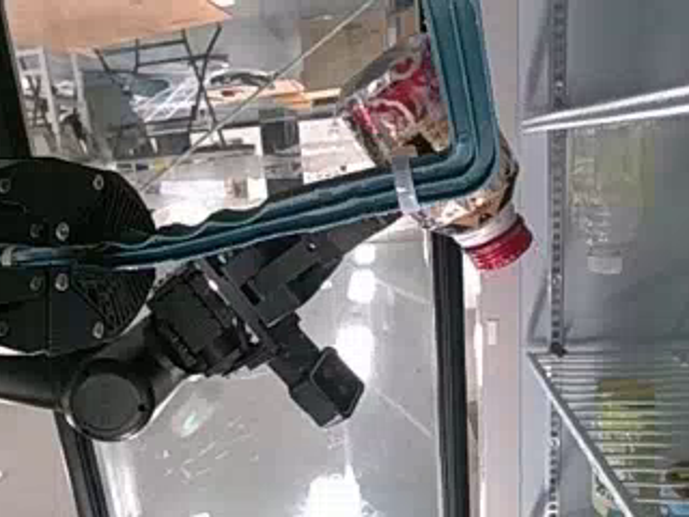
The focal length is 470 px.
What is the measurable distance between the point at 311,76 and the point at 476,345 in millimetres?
424

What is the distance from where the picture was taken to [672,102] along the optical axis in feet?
0.873

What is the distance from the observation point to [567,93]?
1.839ft

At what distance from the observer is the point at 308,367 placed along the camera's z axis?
1.185 ft

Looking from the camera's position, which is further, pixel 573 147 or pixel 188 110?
pixel 188 110

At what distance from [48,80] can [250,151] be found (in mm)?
296

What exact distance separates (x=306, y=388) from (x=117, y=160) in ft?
1.531

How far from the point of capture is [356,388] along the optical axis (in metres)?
0.378

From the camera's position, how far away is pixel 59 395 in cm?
38.0

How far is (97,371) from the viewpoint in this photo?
1.215 feet

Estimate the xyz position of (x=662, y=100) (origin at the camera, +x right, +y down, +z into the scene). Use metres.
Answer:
(0.176, -0.088, 0.275)

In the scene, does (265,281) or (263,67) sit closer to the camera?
(265,281)

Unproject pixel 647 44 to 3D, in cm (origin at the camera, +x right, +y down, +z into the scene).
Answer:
(33.6, -24.0, 54.9)

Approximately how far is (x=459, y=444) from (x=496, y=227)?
516mm

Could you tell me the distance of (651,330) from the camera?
626mm

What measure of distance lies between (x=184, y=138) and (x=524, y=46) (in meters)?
0.441

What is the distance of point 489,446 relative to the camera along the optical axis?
68.0 cm

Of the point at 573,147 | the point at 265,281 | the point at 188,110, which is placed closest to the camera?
the point at 265,281

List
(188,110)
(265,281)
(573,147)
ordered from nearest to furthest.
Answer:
(265,281) → (573,147) → (188,110)

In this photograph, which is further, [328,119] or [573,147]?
[328,119]

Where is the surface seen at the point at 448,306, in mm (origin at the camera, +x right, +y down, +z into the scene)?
(138, 65, 641)

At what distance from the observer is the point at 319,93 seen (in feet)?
2.018

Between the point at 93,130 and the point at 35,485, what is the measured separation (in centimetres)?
138.1
